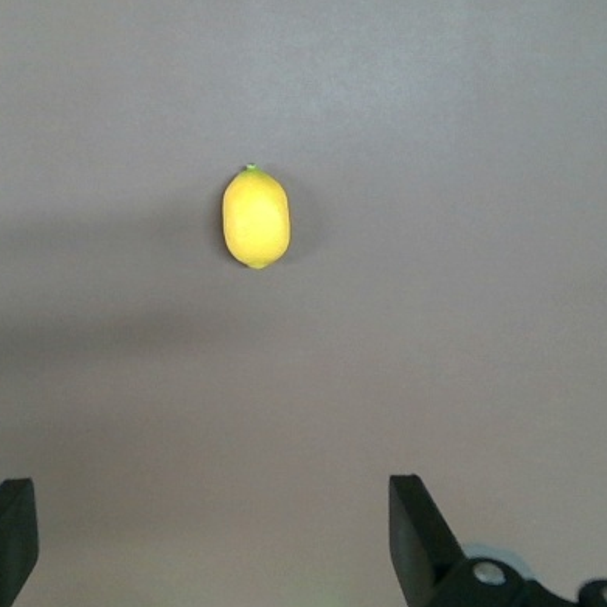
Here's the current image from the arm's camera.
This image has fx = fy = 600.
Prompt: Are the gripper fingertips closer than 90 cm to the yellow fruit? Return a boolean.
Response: True

